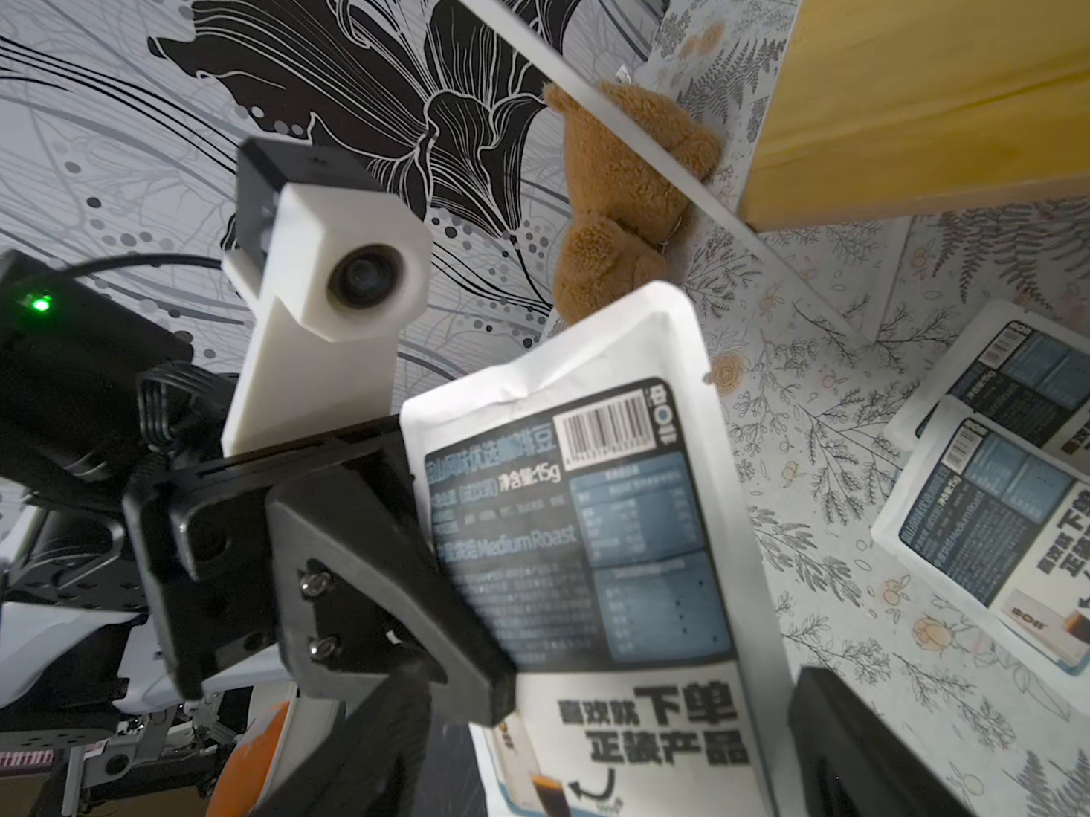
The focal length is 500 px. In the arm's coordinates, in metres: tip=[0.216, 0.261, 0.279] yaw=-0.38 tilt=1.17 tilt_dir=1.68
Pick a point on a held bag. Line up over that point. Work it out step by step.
Held bag: pixel (599, 543)
Going straight down, the gripper lands at: (634, 695)
Offset right in the picture: about 0.005 m, ignoring height (the point only appears left of the landing spot because of the viewpoint)
Offset up in the picture: about 0.025 m
Picture right, in the arm's axes = (cos(yaw), sin(yaw)) = (cos(-0.38), sin(-0.38)) = (0.929, -0.371)
Picture up, in the arm's axes = (-sin(yaw), cos(yaw)) = (0.371, 0.929)
Move = offset right * picture right + offset up * picture up = 0.005 * (0.929, -0.371) + 0.025 * (0.371, 0.929) = (0.014, 0.021) m
New position = tip + move = (0.216, 0.261) + (0.014, 0.021) = (0.230, 0.282) m
Distance to move = sqrt(0.014^2 + 0.021^2) = 0.025 m
Lined up to begin with (within 0.02 m)? 0.025 >= 0.02, so no
